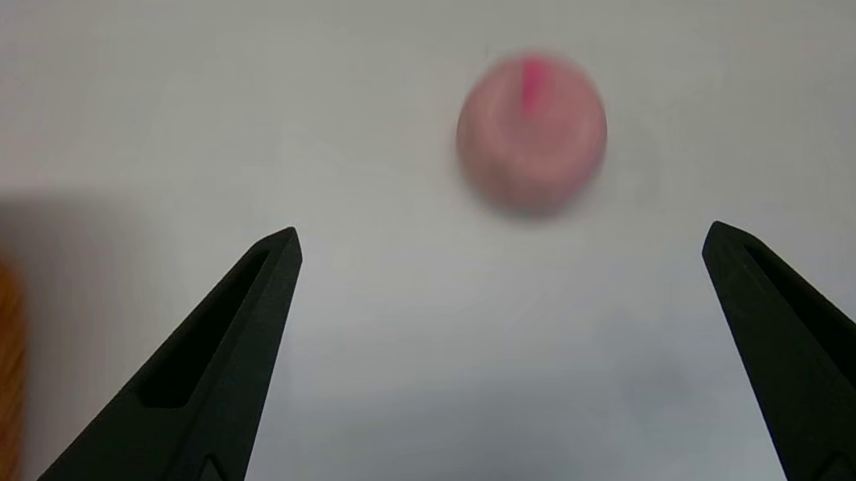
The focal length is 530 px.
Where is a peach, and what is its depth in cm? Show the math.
Location: (532, 130)
Edges: (476, 189), (588, 77)
Span in the image = sqrt((588 - 476)**2 + (189 - 77)**2) = 158 px
Actual span ~ 6.6 cm
Distance = focal length * actual span / span in the image = 530 * 6.6 / 158 = 22.1 cm
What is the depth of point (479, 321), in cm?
23.8
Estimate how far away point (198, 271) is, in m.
0.229
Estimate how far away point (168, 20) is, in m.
0.249
